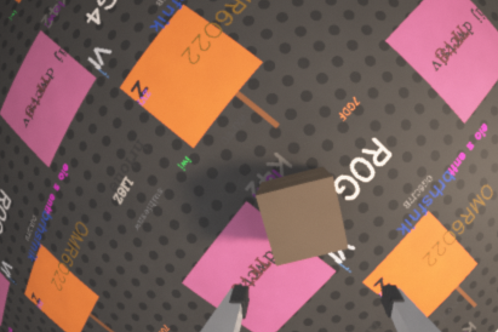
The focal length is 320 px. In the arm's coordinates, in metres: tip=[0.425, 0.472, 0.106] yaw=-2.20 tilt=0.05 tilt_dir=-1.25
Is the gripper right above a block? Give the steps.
Block: at (302, 216)
Where the gripper would land: (306, 245)
Error right in the image: about -0.003 m
Error up in the image: about 0.020 m
Image right, in the arm's axes = (cos(yaw), sin(yaw)) = (cos(-2.20), sin(-2.20)) = (-0.589, -0.808)
Image up, in the arm's axes = (-sin(yaw), cos(yaw)) = (0.808, -0.589)
Move = error right * image right + error up * image up = -0.003 * (-0.589, -0.808) + 0.020 * (0.808, -0.589) = (0.018, -0.009) m
New position = tip + move = (0.425, 0.472) + (0.018, -0.009) = (0.443, 0.463) m
Length of the move = sqrt(0.018^2 + (-0.009)^2) = 0.02012 m
Lined up (within 0.02 m)? 0.02012 >= 0.02, so no
